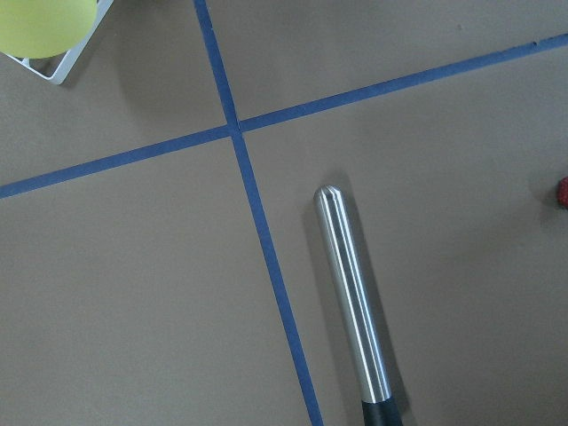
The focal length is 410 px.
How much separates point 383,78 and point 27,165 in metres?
0.302

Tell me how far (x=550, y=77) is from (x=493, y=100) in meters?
0.054

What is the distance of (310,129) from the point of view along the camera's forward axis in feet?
1.123

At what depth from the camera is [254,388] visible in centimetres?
34.1

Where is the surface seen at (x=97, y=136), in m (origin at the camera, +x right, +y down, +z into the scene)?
(-0.153, -0.065, 0.337)

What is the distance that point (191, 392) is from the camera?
0.339 m

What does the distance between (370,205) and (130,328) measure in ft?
0.730

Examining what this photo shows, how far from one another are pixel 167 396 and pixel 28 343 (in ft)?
0.396

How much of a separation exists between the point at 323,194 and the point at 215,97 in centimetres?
12.0

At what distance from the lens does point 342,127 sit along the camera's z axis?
0.343m

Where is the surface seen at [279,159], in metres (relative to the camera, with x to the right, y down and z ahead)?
(-0.004, -0.047, 0.342)

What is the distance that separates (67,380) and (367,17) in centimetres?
38.8

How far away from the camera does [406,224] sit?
0.344 m

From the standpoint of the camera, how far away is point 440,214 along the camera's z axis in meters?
0.345

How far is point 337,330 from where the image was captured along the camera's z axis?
343 mm

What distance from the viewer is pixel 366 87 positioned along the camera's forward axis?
0.344 m

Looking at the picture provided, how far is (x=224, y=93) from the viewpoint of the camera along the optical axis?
1.116 ft

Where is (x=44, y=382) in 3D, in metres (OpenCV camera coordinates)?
(-0.196, 0.136, 0.336)
